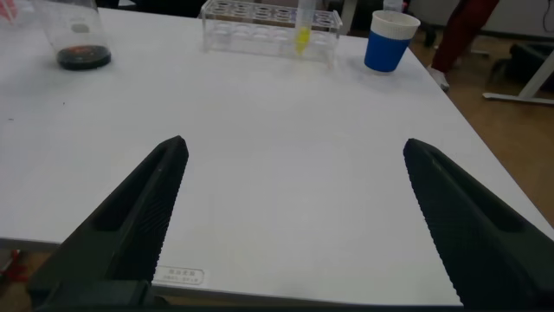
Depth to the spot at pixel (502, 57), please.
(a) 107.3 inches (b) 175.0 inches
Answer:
(a) 107.3 inches
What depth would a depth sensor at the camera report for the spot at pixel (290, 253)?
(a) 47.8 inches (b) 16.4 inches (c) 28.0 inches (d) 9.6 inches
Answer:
(d) 9.6 inches
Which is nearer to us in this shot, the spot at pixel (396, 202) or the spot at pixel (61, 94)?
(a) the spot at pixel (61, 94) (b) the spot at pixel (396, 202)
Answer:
(b) the spot at pixel (396, 202)
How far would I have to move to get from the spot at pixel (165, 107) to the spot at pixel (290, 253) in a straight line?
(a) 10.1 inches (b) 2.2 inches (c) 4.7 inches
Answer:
(a) 10.1 inches
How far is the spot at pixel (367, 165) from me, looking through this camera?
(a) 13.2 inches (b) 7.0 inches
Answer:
(a) 13.2 inches
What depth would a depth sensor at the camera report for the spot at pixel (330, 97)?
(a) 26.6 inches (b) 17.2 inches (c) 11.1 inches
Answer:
(b) 17.2 inches
